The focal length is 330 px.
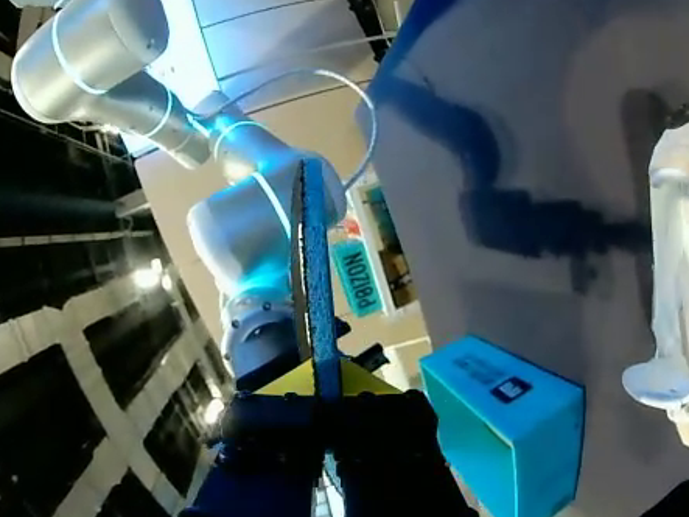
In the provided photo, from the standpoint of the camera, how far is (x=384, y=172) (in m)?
0.899

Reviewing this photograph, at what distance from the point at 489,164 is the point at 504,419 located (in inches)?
14.72

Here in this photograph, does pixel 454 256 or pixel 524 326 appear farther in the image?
pixel 454 256

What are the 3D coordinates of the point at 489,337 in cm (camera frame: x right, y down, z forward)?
(30.0, 16.6, 62.4)

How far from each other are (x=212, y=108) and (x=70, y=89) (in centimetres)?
35.5

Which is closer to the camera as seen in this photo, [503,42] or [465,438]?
[503,42]

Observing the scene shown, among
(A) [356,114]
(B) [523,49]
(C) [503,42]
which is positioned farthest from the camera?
(A) [356,114]

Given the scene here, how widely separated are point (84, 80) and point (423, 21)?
19.26 inches

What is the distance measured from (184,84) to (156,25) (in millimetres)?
1594

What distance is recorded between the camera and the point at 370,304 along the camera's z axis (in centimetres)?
181.0

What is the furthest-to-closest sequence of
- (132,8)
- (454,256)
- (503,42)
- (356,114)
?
(356,114), (454,256), (503,42), (132,8)

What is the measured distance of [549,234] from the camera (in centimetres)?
37.0

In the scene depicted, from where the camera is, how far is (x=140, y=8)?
0.202m

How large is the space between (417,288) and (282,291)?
0.698 meters

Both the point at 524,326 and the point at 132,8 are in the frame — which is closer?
the point at 132,8

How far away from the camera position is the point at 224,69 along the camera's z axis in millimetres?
1846

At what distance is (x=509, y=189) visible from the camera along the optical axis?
42.1 centimetres

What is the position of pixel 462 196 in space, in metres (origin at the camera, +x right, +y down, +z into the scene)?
(0.212, -0.107, 0.555)

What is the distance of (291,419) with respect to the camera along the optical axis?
0.082 metres

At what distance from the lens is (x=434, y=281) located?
83.1cm

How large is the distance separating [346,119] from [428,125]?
1.640 m

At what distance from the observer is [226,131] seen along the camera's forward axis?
489 millimetres

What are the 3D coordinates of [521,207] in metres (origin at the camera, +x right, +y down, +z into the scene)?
(0.248, -0.066, 0.408)
